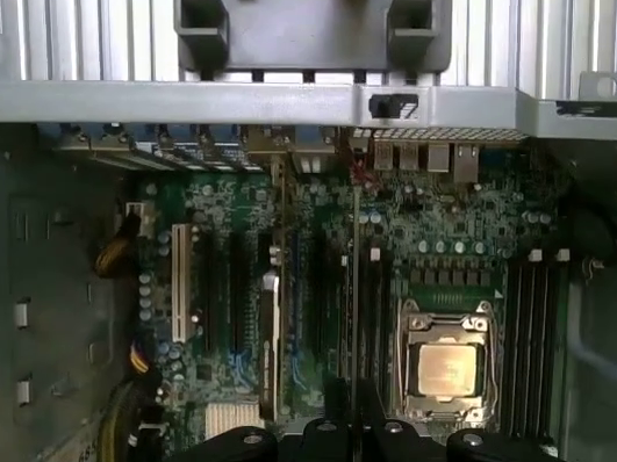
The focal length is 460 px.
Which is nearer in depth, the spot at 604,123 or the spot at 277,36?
spot at 604,123
